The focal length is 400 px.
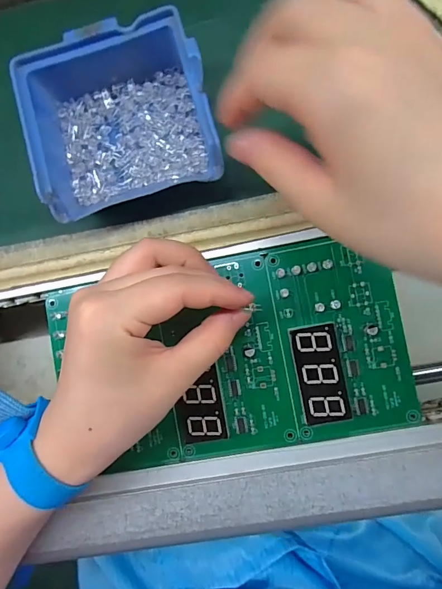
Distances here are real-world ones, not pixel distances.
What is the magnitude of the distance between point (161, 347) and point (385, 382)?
5.85 inches

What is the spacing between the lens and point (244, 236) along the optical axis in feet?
0.84

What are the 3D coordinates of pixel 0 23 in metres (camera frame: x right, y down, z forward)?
(-0.155, -0.191, 0.280)

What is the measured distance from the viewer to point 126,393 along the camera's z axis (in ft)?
0.60

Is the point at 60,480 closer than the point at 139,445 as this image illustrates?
Yes

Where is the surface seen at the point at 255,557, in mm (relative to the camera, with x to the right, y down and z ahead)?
(30, 228, 344)

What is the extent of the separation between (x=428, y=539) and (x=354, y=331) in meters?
0.28

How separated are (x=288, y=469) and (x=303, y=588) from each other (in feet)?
0.58

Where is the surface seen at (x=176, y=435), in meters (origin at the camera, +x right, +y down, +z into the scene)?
(-0.029, 0.093, 0.261)

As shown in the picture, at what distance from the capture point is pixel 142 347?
0.611 ft

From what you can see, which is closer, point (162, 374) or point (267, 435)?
point (162, 374)

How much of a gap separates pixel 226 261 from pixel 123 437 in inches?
4.91

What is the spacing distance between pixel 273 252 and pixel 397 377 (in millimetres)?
111

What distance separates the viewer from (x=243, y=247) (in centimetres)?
25.9

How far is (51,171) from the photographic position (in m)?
0.23

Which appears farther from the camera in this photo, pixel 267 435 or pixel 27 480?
pixel 267 435

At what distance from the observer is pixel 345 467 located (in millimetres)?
241

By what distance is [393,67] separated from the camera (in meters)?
0.12

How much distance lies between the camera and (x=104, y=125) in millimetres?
258

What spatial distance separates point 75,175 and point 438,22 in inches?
9.67

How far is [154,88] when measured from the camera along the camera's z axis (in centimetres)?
25.4
